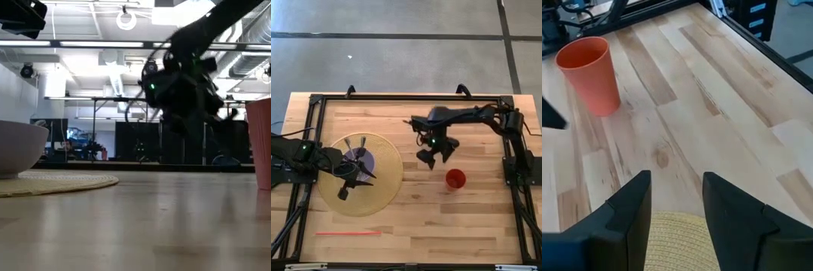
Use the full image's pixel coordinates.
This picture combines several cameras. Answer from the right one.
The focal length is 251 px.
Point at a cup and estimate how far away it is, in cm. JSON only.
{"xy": [589, 73], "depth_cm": 35.6}
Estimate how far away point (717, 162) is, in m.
0.34
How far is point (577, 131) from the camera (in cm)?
42.4
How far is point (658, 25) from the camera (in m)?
0.61
